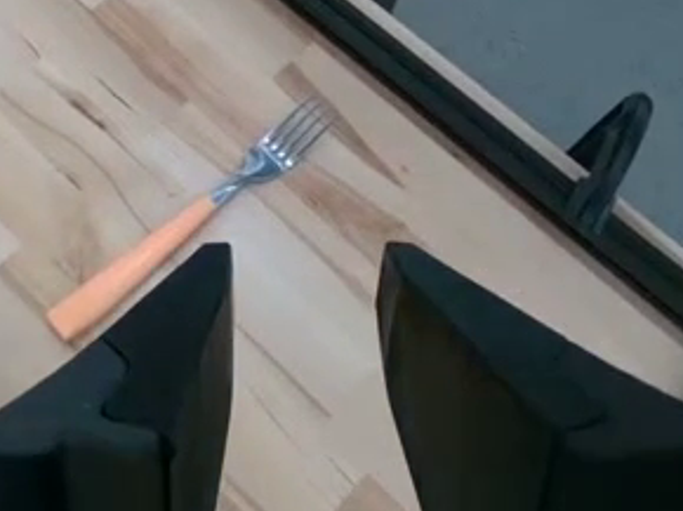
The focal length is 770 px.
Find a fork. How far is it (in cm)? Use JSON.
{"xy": [276, 154], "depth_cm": 46.1}
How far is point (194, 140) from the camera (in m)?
0.462
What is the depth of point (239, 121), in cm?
47.0
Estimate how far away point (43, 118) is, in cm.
46.2
